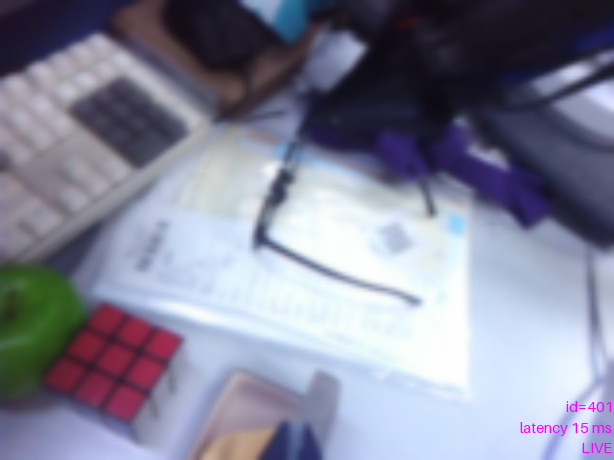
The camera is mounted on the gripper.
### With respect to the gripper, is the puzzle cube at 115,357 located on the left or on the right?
left

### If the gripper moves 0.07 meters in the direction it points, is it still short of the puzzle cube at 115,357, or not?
yes

